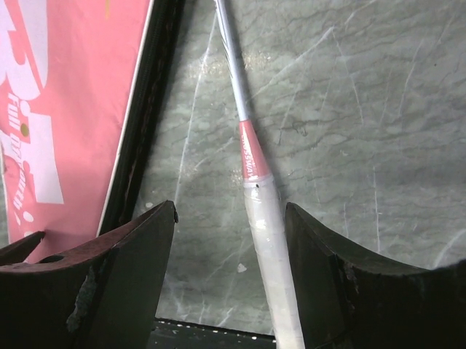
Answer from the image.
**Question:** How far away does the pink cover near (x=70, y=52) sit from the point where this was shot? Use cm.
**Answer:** 22.0 centimetres

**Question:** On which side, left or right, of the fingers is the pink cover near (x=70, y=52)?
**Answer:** Left

